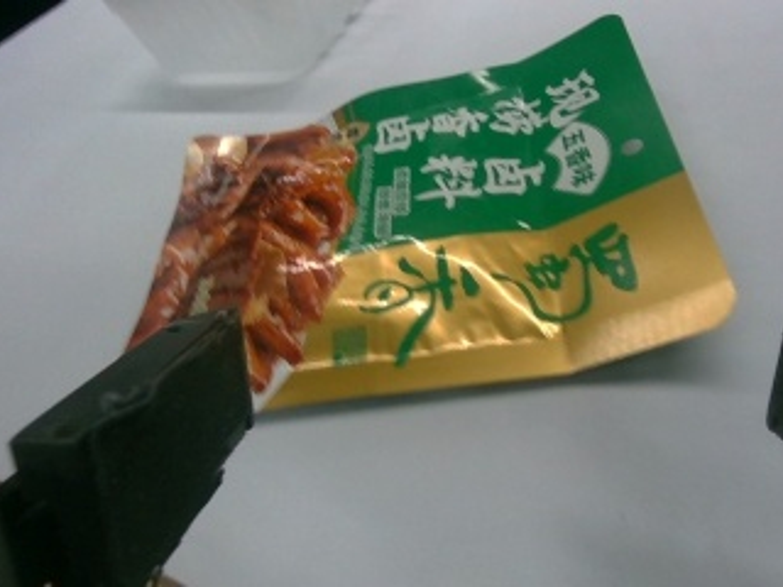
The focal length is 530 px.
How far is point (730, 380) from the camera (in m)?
0.165
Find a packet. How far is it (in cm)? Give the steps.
Location: (453, 238)
Edge pixels: (139, 328), (680, 167)
Span in pixels = √((680 - 139)² + (328 - 167)²) = 564 px
Physical span ≈ 22.2 cm
Depth = focal length × physical span / span in pixels = 530 × 22.2 / 564 = 20.9 cm
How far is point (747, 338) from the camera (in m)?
0.171
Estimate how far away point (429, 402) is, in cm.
18.4
